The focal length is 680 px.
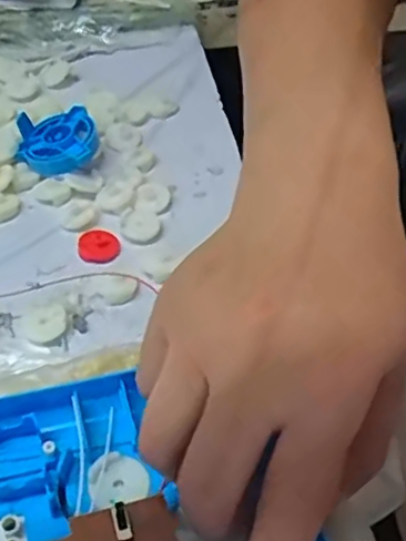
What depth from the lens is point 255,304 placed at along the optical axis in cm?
21.7

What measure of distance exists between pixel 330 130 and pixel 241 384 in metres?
0.106

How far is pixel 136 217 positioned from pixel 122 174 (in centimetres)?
4.3

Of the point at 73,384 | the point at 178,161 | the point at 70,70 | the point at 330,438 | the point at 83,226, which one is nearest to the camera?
the point at 330,438

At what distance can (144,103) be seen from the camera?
0.478 meters

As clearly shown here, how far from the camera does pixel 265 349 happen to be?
8.30 inches

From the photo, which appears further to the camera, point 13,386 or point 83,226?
point 83,226

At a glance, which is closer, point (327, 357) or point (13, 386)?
point (327, 357)

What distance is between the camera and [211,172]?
43.7 cm

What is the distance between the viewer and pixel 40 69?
507 mm

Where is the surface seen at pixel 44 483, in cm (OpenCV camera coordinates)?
(-6.0, 8.1, 25.6)

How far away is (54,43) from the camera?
539 millimetres

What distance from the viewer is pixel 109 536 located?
0.235 metres

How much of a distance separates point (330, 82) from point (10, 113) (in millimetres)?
271

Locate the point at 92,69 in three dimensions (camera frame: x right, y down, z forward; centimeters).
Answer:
(-8.4, -15.3, 51.9)

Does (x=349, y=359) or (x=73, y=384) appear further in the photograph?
(x=73, y=384)

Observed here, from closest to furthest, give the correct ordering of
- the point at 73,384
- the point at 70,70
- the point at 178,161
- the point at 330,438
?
1. the point at 330,438
2. the point at 73,384
3. the point at 178,161
4. the point at 70,70

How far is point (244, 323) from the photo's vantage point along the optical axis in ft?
0.708

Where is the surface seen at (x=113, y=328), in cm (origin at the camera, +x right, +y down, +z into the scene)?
(-4.6, 3.0, 34.9)

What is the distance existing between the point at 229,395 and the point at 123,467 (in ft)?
0.245

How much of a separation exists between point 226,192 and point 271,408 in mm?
235

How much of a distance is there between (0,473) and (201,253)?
0.379 ft

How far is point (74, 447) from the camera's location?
0.266 metres
